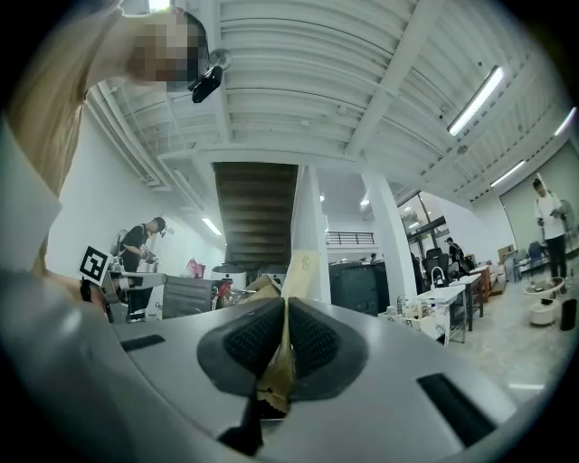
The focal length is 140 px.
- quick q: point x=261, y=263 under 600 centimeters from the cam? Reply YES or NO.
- YES
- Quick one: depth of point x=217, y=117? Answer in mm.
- The depth of point x=217, y=117 is 1178 millimeters.
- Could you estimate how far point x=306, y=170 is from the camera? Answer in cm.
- In camera coordinates, point x=306, y=170 has a depth of 202.2 centimeters.
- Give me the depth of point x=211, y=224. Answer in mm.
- Point x=211, y=224 appears at a camera distance of 3579 millimeters.
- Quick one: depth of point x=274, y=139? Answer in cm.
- Point x=274, y=139 sits 166.9 centimeters from the camera.
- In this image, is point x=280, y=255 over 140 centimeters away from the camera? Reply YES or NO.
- YES
